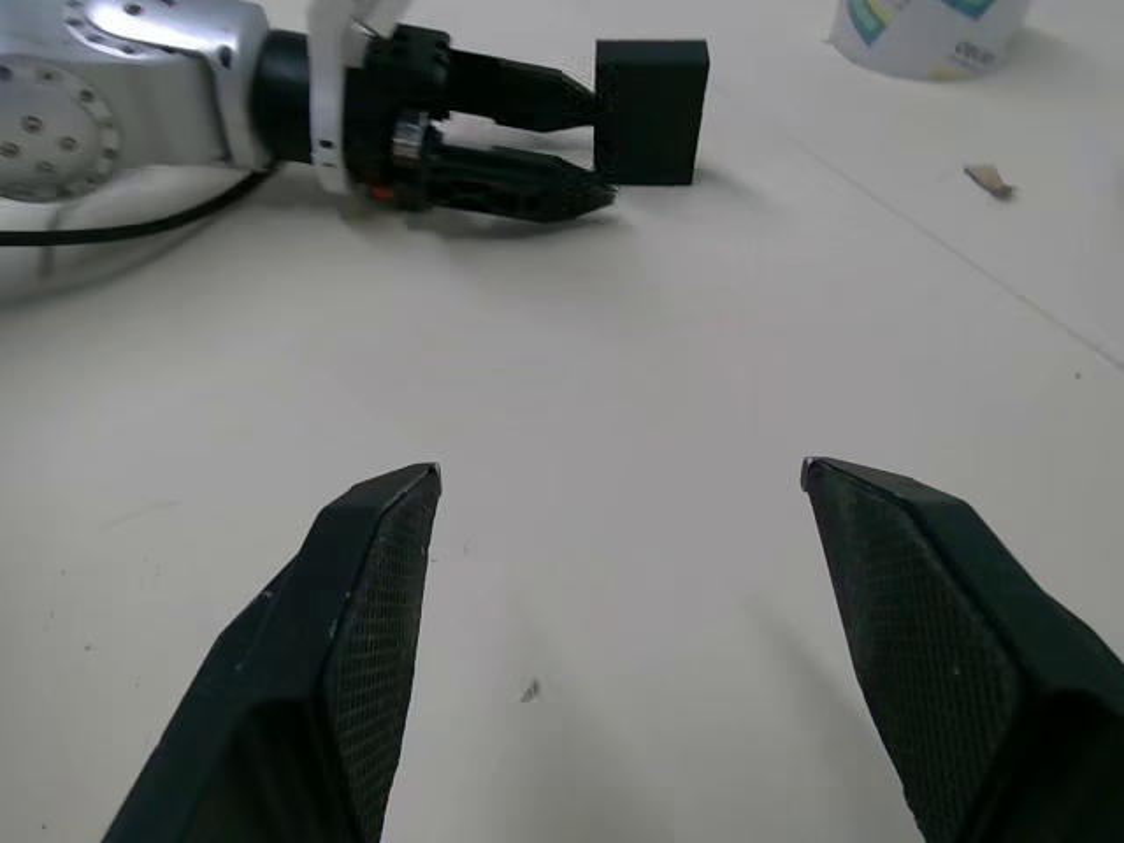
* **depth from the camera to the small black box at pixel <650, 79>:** 26.7 centimetres
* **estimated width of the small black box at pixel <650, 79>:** 4.2 centimetres
